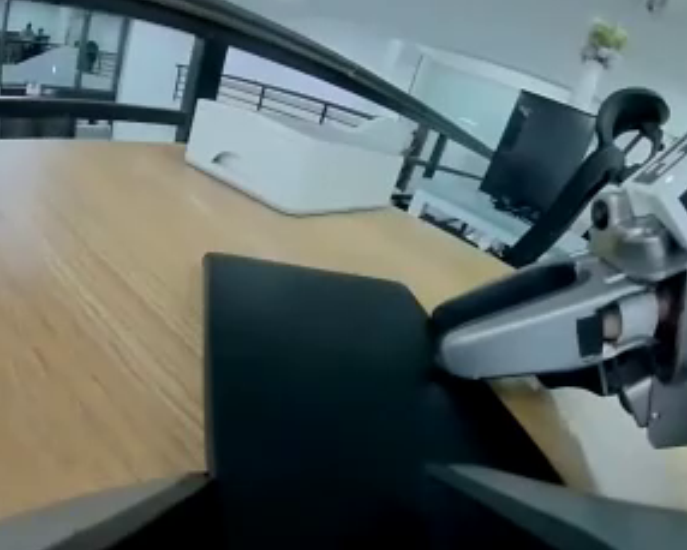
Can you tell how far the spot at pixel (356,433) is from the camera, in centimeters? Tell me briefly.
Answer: From the viewpoint of this photo, the spot at pixel (356,433) is 12.2 cm away.
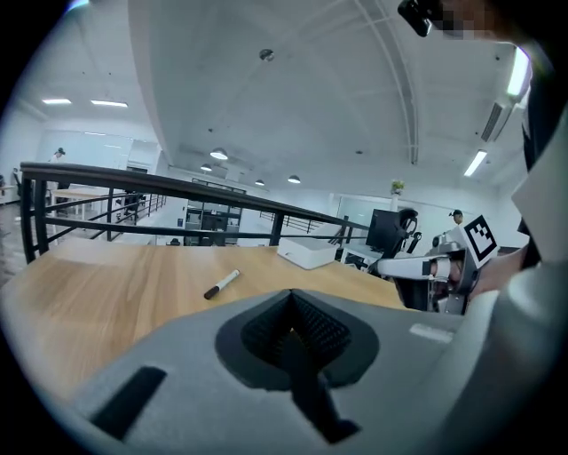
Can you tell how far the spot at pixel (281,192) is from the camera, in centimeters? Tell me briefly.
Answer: From the viewpoint of this photo, the spot at pixel (281,192) is 685.7 cm away.
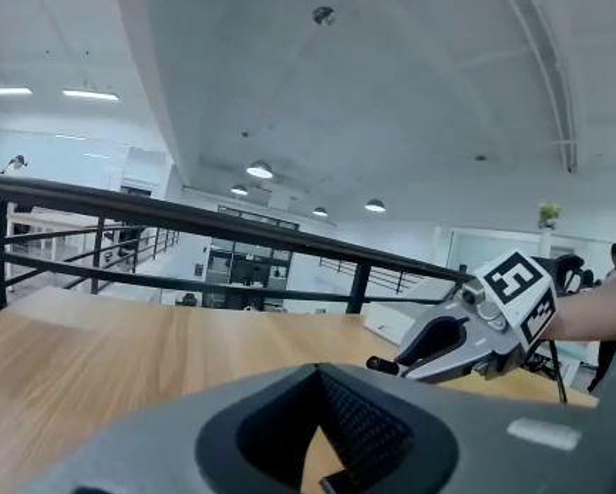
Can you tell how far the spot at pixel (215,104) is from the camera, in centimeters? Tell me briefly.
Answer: From the viewpoint of this photo, the spot at pixel (215,104) is 357.9 cm away.
